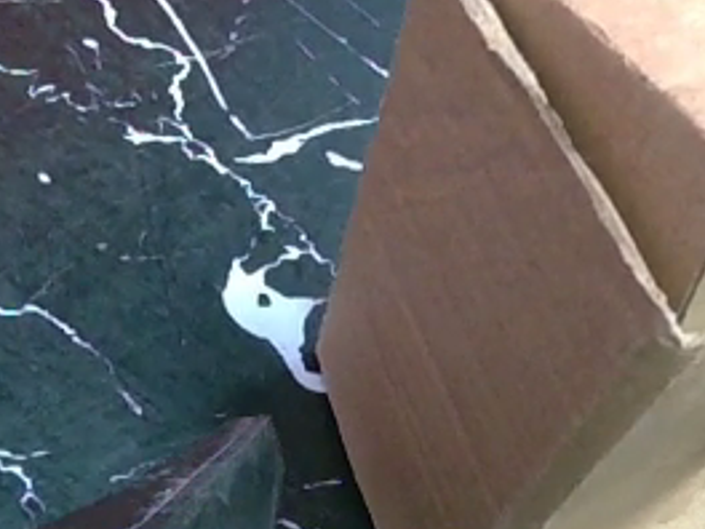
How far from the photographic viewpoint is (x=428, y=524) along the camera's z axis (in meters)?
0.15

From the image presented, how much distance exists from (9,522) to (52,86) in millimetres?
78

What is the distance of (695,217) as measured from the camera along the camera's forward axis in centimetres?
8.5

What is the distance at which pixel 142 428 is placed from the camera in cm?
17.0

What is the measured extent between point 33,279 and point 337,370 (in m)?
0.05

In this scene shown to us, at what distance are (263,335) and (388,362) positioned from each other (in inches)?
1.58

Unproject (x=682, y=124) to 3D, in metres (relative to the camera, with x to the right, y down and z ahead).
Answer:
(0.028, -0.012, 0.085)

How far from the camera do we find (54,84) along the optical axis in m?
0.20

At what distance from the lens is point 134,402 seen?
0.17m

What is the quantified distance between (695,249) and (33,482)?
11.4 cm

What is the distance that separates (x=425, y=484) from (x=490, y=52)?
0.222ft

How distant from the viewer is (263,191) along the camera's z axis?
0.20 metres

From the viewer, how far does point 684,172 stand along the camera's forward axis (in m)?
0.09

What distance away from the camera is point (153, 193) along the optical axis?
19.0 centimetres

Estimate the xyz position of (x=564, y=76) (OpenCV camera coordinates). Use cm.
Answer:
(2.0, -1.7, 9.5)

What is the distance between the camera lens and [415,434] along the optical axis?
0.14 m

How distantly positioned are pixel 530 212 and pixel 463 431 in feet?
0.12

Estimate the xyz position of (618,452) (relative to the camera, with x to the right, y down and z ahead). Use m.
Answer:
(0.029, 0.020, 0.110)
